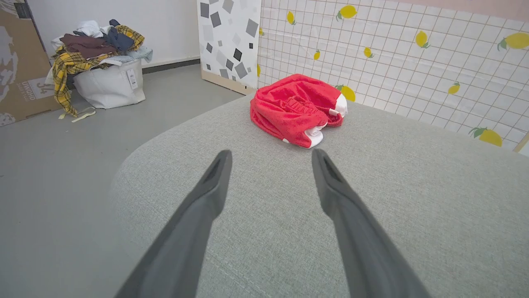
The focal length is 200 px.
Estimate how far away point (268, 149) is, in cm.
30.1
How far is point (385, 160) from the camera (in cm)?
29.6
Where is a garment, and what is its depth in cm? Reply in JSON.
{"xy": [298, 106], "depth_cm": 30.1}
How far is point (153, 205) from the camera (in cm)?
25.1
